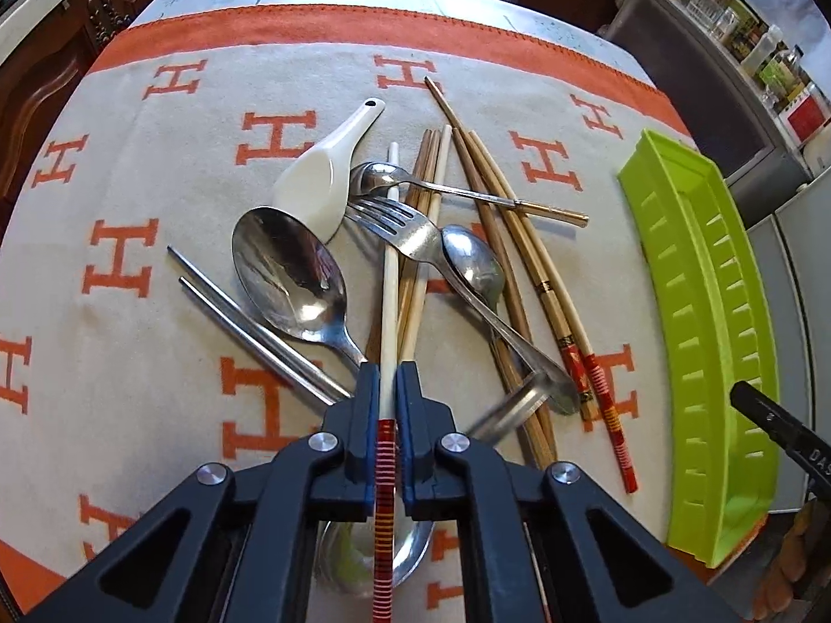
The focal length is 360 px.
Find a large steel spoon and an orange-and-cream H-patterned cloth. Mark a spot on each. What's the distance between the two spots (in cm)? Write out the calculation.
Large steel spoon: at (290, 276), depth ~ 14.4 cm
Orange-and-cream H-patterned cloth: at (110, 386), depth ~ 13.0 cm
Offset across the image ~ 10.6 cm
Depth offset = 14.4 - 13.0 = 1.4 cm
Distance = sqrt(offset across the image**2 + depth offset**2) = sqrt(10.6**2 + 1.4**2) = 10.7 cm
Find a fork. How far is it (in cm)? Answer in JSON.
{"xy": [393, 222], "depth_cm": 15.8}
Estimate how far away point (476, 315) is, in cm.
16.7
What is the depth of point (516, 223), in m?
0.184
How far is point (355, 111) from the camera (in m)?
0.200
